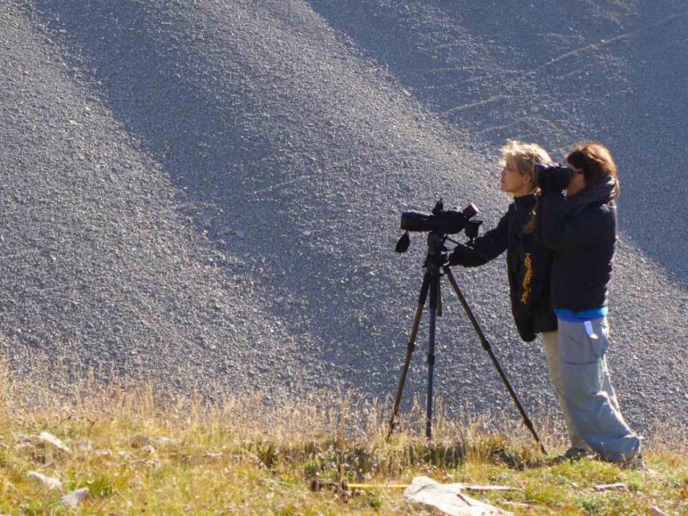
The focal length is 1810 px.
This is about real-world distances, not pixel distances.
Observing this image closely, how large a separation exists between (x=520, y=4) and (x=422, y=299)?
2254 cm

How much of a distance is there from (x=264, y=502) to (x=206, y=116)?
57.1ft

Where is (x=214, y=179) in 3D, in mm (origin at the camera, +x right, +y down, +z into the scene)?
(-1684, -1019, 23448)

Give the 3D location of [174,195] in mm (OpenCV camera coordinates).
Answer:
(-2148, -789, 22832)

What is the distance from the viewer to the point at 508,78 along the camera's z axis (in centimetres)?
3021

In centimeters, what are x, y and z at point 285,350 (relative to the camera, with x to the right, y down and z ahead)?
(-60, 95, 1857)

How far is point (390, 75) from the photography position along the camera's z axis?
29.5 m

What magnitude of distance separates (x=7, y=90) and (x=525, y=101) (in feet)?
28.5

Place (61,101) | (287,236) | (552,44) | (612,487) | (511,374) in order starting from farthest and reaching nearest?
(552,44), (61,101), (287,236), (511,374), (612,487)

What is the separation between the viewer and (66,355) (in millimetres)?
17480

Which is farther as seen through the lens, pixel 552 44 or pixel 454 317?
pixel 552 44

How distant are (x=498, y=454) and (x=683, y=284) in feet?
38.8

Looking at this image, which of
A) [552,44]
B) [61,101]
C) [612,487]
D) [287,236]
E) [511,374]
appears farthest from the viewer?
[552,44]

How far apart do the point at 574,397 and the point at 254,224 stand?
38.3 feet

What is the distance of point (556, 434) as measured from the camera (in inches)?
612

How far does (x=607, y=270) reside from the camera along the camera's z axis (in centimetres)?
1055

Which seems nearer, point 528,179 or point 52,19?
point 528,179

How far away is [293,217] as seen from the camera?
72.1 ft

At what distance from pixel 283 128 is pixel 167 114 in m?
1.92

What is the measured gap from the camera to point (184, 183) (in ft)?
76.5

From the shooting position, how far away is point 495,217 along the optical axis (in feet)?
73.2

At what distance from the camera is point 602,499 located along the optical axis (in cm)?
908

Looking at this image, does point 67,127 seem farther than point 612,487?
Yes
